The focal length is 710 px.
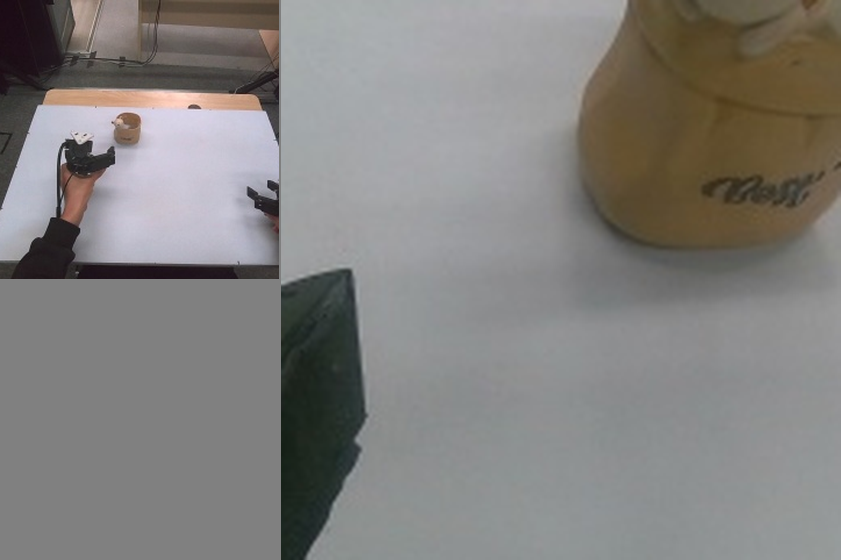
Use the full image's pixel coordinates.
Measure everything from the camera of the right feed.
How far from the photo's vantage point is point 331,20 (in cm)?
26.2

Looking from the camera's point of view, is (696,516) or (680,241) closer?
(696,516)

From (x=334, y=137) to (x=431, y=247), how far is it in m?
0.055

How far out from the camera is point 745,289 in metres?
0.214

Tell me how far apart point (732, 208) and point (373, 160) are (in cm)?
11.3

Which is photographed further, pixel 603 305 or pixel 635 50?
pixel 603 305

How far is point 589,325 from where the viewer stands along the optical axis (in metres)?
0.199

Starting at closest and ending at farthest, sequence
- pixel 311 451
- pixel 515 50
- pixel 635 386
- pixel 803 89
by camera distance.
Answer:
pixel 311 451 < pixel 803 89 < pixel 635 386 < pixel 515 50

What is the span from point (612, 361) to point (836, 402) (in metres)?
0.063

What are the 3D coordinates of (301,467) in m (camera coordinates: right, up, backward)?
(-0.030, -0.022, -0.080)

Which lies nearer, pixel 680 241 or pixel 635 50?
pixel 635 50

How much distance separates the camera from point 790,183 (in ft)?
0.623

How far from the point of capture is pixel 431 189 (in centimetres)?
22.1

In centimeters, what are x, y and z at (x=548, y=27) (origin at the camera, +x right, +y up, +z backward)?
(-0.5, 9.8, -27.7)

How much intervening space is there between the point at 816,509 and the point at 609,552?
2.16 inches

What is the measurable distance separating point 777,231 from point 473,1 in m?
0.155

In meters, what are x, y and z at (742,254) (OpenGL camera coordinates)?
(0.057, 0.008, -0.222)

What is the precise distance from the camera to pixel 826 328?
20.9cm

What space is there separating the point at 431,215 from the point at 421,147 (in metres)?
0.029

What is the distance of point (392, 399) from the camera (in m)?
0.178

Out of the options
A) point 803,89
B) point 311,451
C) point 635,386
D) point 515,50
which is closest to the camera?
point 311,451

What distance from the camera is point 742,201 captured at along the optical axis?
193 mm

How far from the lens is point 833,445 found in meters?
0.187
